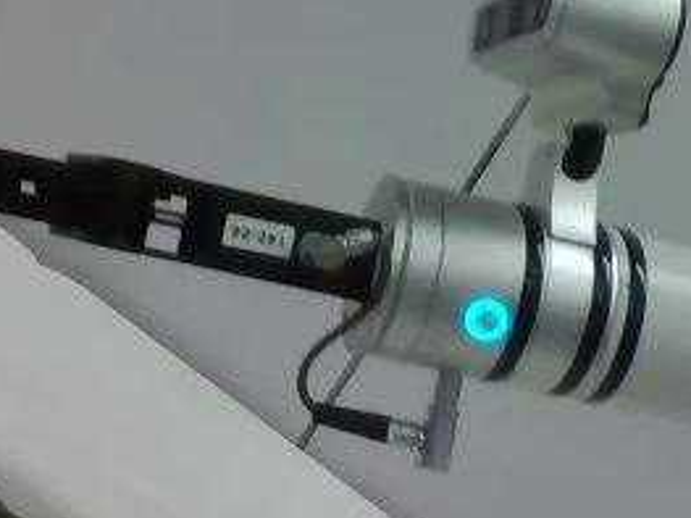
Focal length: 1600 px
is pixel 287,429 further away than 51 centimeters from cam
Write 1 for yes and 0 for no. 1
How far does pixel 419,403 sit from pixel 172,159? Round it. ~21 centimeters
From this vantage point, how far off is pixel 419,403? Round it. ~91 centimeters
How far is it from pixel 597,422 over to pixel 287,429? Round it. ~18 centimeters
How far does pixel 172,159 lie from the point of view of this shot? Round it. ~97 centimeters
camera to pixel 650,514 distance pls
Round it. ~87 centimeters
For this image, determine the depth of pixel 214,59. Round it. ~96 centimeters
